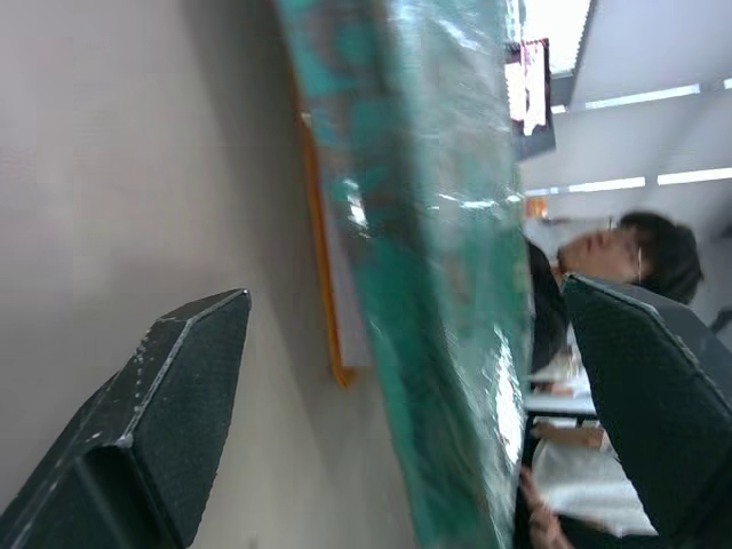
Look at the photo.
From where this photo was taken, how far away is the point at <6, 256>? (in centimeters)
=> 6.8 centimeters
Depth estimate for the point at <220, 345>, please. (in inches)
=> 3.3 inches
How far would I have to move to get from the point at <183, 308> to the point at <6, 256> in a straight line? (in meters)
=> 0.027 meters
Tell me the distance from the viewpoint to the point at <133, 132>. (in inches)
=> 3.6 inches
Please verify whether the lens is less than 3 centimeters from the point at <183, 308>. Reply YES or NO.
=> NO
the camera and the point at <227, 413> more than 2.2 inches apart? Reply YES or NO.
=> YES
